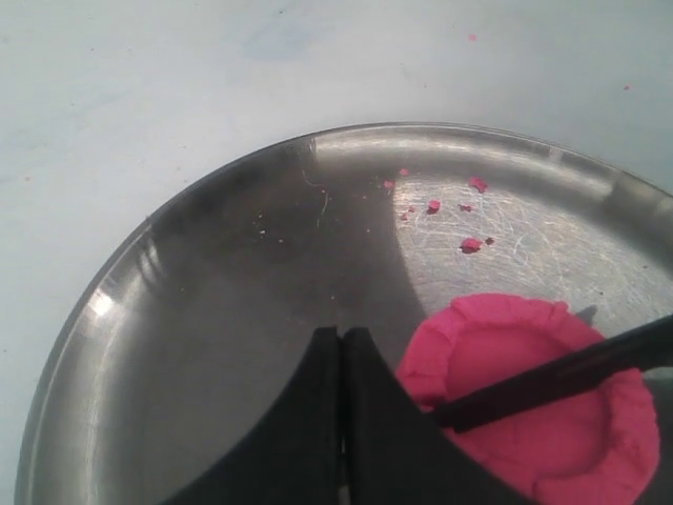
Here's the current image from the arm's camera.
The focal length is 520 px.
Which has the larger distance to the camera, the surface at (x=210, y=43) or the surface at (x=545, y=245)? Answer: The more distant is the surface at (x=210, y=43).
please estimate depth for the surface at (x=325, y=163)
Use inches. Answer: About 9.6 in from the camera.
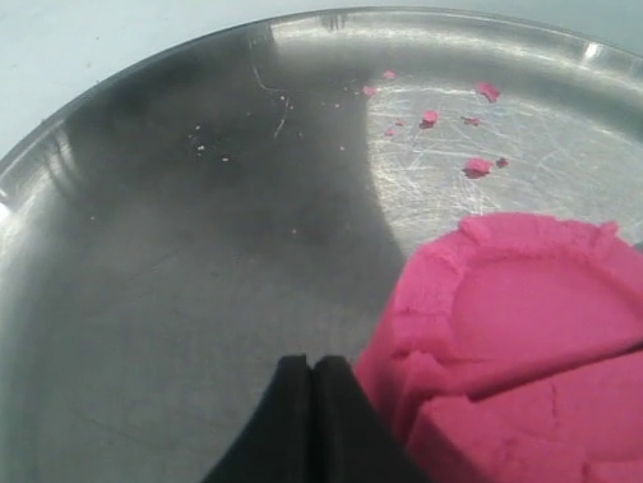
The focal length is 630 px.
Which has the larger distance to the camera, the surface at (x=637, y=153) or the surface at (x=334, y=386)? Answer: The more distant is the surface at (x=637, y=153).
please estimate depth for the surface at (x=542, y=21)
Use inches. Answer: About 10.6 in from the camera.
